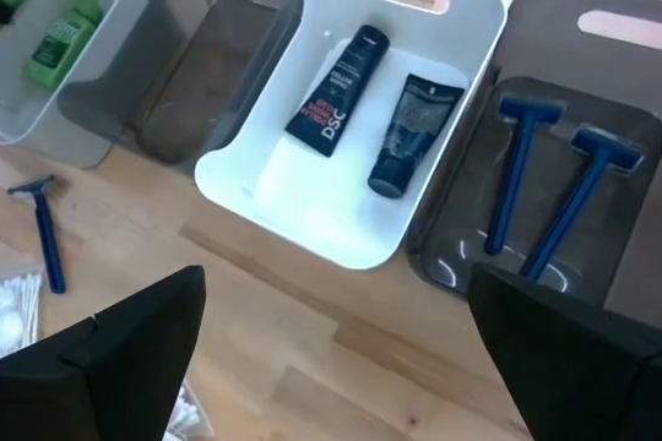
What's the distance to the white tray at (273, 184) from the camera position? 32.9 cm
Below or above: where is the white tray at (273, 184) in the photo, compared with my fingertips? above
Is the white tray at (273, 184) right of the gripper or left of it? left
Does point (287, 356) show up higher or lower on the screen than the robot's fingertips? lower
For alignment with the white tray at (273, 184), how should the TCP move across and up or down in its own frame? left: 4.1 cm, down: 3.3 cm
